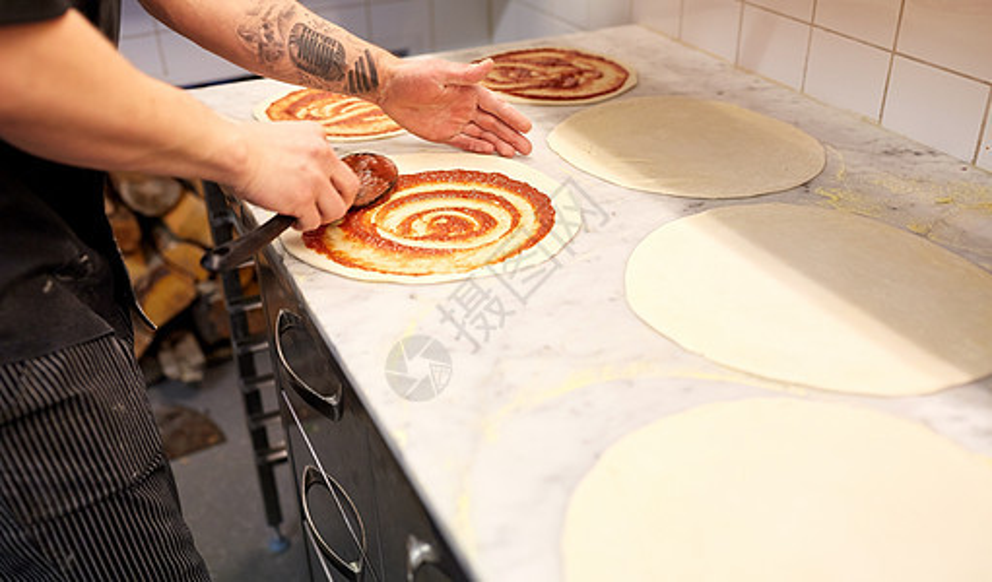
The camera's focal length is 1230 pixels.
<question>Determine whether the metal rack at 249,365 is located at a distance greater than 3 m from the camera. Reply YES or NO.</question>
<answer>NO</answer>
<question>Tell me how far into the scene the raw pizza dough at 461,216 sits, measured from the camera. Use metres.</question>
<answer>1.205 m</answer>
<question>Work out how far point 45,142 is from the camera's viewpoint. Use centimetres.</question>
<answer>92.6 cm</answer>
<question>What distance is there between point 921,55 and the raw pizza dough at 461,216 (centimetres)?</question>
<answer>53.1 cm</answer>
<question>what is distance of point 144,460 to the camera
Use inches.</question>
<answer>41.6 in</answer>
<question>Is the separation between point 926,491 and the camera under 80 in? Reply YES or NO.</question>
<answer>YES</answer>
